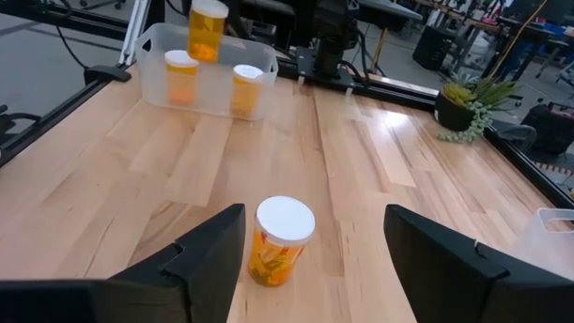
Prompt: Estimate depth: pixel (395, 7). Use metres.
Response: That's 1.026 m.

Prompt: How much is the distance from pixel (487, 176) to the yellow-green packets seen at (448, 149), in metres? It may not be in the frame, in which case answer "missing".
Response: missing

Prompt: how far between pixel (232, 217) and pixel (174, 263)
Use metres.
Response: About 0.030 m, straight-line.

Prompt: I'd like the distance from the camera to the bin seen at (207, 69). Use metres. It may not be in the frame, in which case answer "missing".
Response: Looks like 0.444 m.

